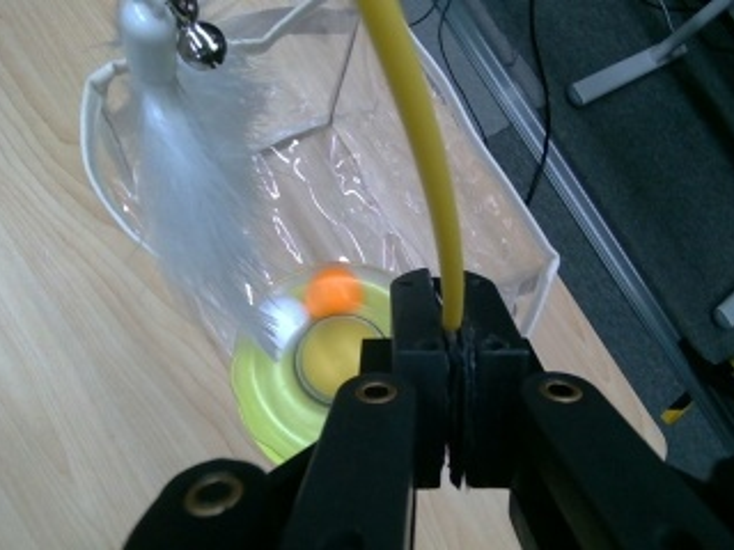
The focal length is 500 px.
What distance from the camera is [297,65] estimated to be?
0.513 m

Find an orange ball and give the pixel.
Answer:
(331,289)

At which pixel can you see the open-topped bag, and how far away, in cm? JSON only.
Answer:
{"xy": [372, 186], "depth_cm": 50.8}

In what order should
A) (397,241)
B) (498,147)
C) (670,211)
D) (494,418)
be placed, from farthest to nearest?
(670,211) → (498,147) → (397,241) → (494,418)

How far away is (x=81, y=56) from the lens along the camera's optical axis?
0.467 m

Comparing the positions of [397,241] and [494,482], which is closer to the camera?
[494,482]

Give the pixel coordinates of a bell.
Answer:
(198, 42)

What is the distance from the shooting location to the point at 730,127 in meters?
1.585

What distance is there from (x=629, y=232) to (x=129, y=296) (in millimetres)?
1368

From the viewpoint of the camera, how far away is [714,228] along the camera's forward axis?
4.846ft

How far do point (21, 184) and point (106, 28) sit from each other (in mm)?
167

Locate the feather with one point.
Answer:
(182,218)

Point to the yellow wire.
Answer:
(411, 138)

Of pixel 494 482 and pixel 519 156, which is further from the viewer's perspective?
pixel 519 156

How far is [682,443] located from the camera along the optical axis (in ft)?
4.311

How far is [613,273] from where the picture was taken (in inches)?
53.63

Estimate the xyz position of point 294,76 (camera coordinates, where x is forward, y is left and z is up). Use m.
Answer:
(0.510, 0.072, 0.201)

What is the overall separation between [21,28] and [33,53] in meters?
0.026

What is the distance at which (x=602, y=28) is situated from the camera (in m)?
1.534

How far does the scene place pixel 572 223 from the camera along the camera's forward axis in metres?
1.365

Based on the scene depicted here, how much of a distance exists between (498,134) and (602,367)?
38.10 inches

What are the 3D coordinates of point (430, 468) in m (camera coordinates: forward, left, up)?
(0.080, -0.010, -0.031)
